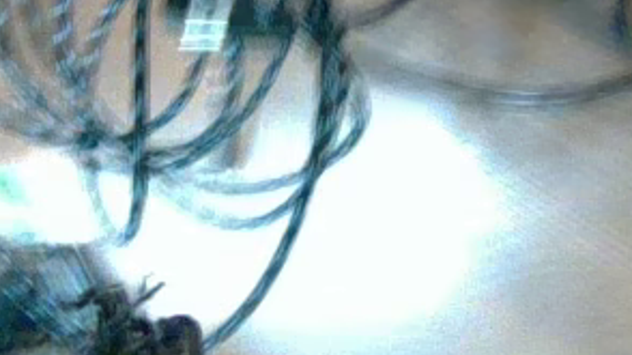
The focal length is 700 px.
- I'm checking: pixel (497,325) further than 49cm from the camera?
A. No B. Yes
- A
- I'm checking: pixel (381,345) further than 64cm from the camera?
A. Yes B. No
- B
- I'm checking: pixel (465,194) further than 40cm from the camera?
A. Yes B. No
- B
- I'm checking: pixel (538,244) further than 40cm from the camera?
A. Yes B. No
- B
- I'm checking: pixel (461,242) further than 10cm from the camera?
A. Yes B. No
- A
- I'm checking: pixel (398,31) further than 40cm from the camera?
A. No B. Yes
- A
